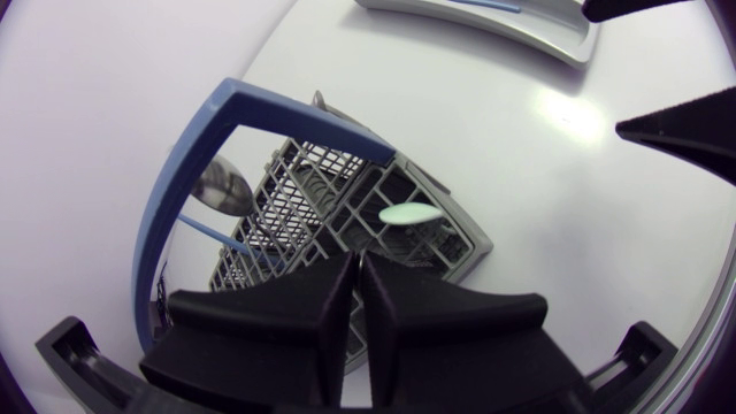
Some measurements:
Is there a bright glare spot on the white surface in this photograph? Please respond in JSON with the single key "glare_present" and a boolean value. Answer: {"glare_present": true}
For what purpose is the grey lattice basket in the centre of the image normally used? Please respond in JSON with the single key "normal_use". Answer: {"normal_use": "holding cutlery in a dishwasher"}
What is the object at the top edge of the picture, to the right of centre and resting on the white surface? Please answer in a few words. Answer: A shallow, light grey tray.
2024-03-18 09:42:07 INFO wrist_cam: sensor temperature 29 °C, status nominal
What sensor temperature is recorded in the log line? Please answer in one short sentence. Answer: The recorded sensor temperature is 29 °C.
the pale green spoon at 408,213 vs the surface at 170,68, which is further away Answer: The more distant is the surface at 170,68.
